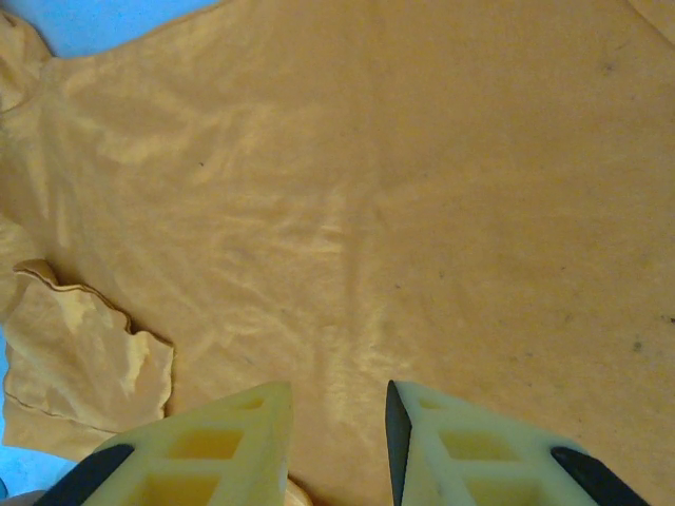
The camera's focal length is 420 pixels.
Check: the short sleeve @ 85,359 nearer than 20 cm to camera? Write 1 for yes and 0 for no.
0
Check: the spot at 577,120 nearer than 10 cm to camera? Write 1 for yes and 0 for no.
0
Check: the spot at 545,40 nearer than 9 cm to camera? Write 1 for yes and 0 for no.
0
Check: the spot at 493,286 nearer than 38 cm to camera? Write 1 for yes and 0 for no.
1
